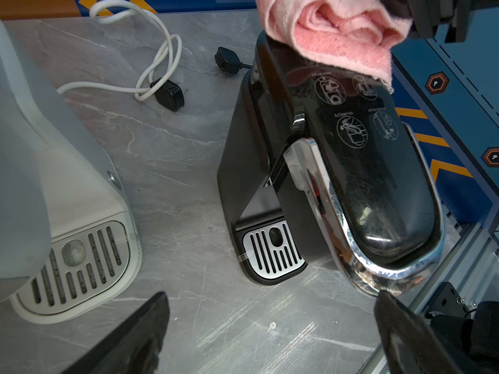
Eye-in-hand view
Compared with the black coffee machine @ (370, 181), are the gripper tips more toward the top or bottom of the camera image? Bottom.
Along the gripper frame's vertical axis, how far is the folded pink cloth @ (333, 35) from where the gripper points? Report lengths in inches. 4.3 up
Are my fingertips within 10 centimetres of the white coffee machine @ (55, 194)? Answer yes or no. No.
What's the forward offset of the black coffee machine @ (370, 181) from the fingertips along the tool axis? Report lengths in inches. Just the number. 1.9
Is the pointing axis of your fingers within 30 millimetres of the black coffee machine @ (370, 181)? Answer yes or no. No.
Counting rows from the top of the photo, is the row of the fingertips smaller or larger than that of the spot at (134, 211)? Larger.
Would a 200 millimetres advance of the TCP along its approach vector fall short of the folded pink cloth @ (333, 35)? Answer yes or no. No.
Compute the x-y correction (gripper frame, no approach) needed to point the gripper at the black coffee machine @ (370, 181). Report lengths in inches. 2.3 to the right, then 1.3 up
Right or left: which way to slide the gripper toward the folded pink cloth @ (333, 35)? right
